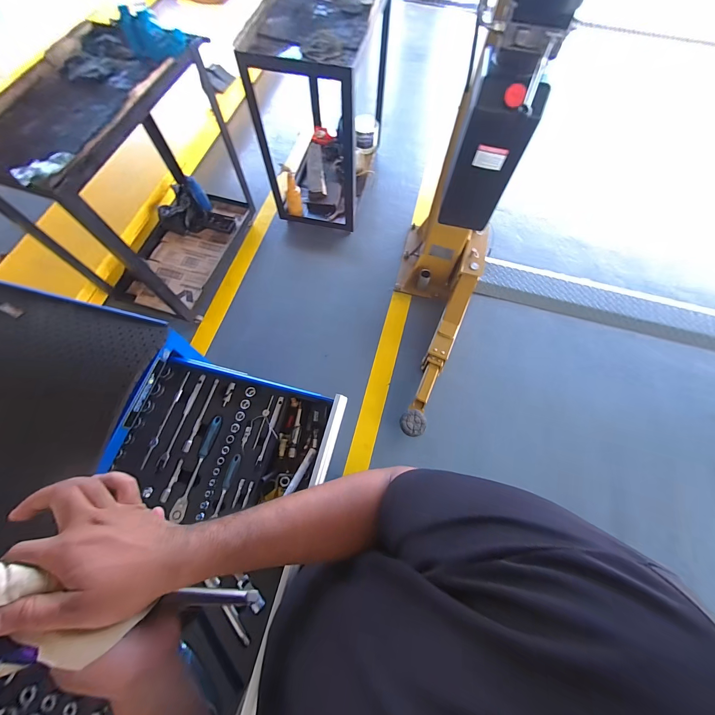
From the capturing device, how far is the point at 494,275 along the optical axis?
1.825 metres

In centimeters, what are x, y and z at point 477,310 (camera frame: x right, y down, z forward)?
(68.9, -27.1, 179.3)

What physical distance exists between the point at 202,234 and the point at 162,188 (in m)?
0.413

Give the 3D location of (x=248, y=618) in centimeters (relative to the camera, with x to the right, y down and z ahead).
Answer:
(-17.8, 42.4, 50.6)

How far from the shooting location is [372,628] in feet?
0.706

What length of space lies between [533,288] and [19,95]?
2.519 meters

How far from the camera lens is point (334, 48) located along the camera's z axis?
52.12 inches

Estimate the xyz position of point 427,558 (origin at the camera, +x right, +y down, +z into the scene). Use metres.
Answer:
(0.049, 0.140, 0.217)

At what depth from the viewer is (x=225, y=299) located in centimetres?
180.1

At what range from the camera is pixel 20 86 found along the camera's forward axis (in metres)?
1.277

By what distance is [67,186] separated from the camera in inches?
39.19

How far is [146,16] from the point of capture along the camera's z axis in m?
1.199

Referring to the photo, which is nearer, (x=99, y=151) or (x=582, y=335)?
(x=99, y=151)

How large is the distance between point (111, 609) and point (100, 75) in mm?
1910

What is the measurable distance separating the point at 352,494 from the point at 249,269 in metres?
1.839

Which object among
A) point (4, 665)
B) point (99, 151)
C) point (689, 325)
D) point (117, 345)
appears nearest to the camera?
point (4, 665)

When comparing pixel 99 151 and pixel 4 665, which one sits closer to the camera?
pixel 4 665

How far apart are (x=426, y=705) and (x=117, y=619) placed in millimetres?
263

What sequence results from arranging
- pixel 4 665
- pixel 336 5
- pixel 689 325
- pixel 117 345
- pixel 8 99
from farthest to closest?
pixel 689 325 > pixel 336 5 > pixel 8 99 > pixel 117 345 > pixel 4 665

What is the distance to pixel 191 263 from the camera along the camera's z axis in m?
1.806

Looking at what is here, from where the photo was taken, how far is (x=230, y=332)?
1.711 m

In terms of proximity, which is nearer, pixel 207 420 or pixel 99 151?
pixel 207 420

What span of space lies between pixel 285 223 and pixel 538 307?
5.376 feet
